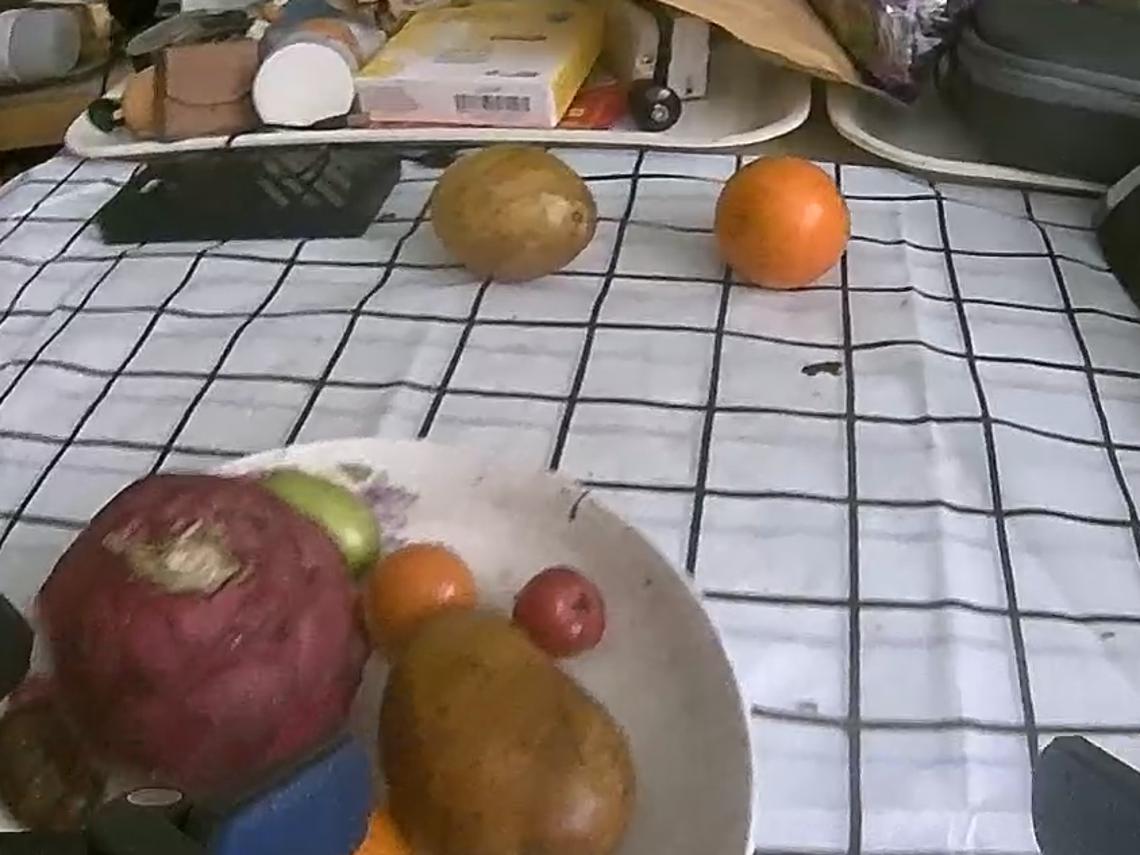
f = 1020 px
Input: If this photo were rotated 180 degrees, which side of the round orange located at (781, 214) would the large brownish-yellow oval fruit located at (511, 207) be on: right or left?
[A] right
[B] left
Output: A
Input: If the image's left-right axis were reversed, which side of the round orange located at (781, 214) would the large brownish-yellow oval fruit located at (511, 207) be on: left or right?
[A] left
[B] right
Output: B
